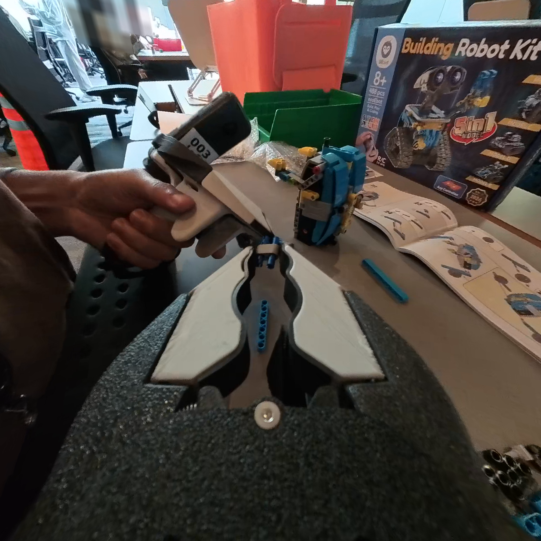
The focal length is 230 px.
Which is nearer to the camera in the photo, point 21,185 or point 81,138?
point 21,185

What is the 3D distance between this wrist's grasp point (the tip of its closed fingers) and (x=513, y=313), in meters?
0.28

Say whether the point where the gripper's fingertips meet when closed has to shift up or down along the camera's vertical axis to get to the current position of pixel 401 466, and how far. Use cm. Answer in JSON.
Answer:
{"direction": "down", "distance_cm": 5.3}

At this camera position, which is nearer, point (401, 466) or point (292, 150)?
point (401, 466)

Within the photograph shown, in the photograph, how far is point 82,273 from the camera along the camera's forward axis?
0.807 feet

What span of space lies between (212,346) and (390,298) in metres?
0.24

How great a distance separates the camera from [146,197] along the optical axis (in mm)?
190

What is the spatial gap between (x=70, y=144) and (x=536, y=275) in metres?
1.58

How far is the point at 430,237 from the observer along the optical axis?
33.1cm

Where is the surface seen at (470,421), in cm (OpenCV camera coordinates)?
(15.5, 11.7, 17.6)

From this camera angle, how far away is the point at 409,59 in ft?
1.30

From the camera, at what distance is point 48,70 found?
105.5 cm

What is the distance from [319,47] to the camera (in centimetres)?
61.9

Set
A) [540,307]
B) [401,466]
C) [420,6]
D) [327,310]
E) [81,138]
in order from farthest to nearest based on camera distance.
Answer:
[420,6] > [81,138] > [540,307] > [327,310] > [401,466]

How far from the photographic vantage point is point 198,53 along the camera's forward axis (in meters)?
1.02

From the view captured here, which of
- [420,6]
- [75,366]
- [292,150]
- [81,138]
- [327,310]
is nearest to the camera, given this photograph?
[327,310]

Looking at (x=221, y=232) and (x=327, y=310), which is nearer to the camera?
(x=327, y=310)

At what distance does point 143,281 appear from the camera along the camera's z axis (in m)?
0.24

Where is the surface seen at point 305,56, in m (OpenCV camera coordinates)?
(0.093, -0.580, 0.615)

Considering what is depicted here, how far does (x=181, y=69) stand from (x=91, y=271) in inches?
116.83

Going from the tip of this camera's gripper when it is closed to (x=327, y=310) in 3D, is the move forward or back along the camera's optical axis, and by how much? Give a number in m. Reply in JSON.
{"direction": "back", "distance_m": 0.067}

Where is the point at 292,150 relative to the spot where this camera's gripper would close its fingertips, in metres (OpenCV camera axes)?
(0.046, -0.228, 0.309)

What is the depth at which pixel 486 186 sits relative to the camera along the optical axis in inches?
14.86

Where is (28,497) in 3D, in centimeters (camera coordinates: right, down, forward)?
(-13.7, 12.8, 12.8)

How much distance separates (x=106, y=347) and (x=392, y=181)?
21.49 inches

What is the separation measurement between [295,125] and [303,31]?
29.1 centimetres

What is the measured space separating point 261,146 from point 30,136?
82.89 inches
